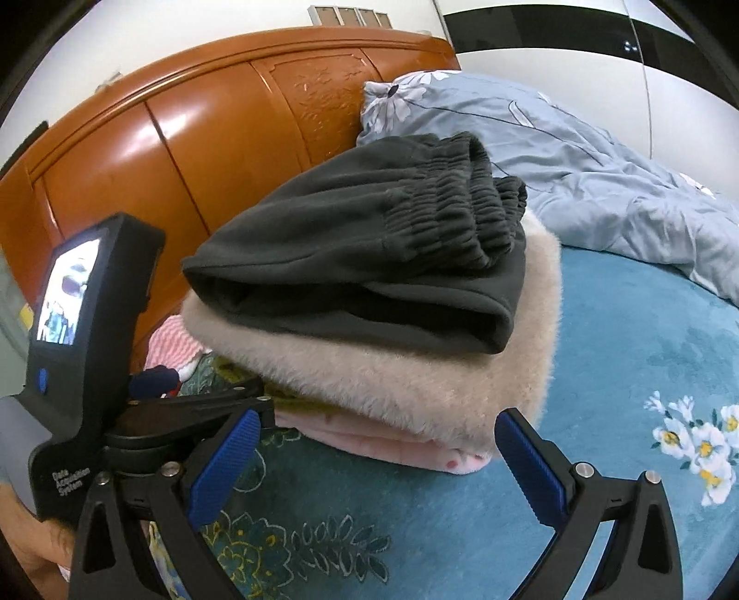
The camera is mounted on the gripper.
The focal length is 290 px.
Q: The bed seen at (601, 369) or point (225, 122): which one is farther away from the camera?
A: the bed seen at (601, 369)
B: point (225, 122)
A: B
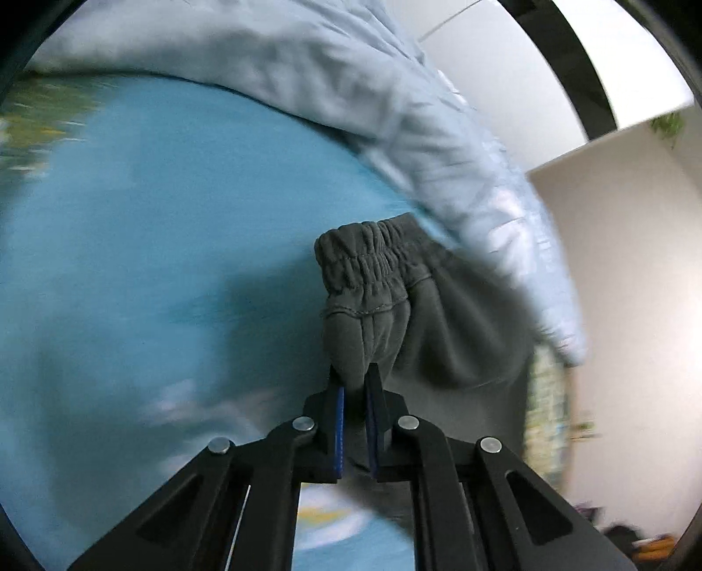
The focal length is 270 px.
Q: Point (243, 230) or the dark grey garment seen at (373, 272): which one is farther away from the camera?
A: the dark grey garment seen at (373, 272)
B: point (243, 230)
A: B
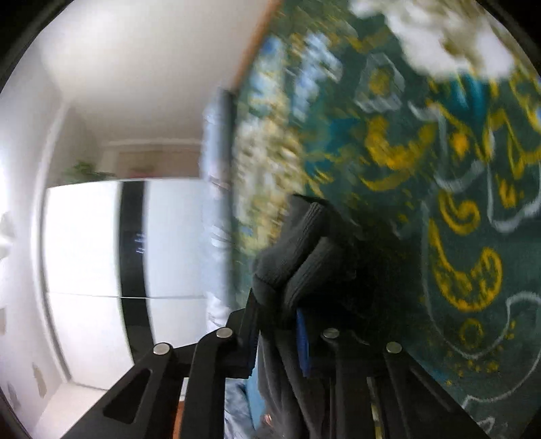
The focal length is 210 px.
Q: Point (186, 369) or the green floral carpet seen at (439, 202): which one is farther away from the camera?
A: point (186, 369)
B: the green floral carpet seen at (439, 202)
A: B
